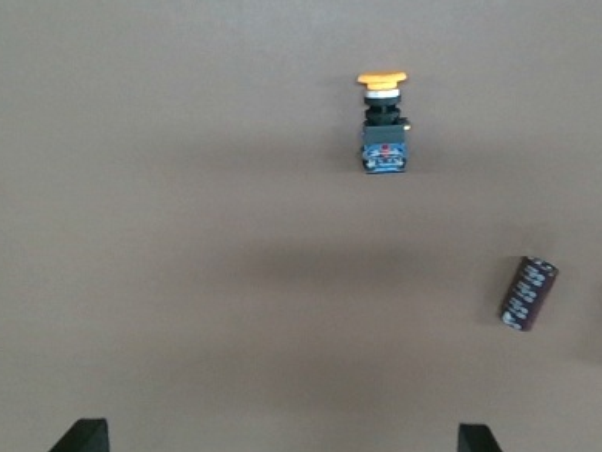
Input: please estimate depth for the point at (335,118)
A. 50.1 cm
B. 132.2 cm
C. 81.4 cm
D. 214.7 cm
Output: A
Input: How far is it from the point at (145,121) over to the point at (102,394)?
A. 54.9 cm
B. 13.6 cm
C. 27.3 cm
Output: C
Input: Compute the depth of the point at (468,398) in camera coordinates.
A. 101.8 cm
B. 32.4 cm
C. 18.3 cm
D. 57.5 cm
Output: D
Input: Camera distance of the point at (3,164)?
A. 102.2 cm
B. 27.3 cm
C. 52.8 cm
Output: C
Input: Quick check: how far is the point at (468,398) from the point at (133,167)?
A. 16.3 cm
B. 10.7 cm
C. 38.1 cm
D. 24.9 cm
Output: C
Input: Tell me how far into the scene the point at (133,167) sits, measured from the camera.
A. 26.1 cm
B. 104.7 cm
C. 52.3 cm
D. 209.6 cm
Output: C
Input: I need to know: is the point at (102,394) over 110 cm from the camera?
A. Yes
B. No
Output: B
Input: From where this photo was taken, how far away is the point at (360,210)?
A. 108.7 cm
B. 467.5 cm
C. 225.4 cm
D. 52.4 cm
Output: D
